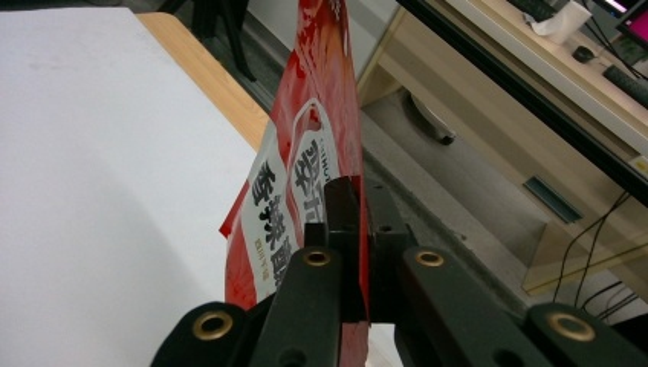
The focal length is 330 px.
please estimate depth for pixel (456, 68)
(Unit: cm) Reply in plain English. Answer: Looks like 124.1 cm.
What's the depth of the red bag seen at (303, 161) in this frame (cm)? Reply in plain English. Answer: Its depth is about 15.0 cm.
If I'm looking through this camera, how far away is pixel (457, 237) (cm)? Reply in plain English. Answer: It's roughly 145.1 cm from the lens.
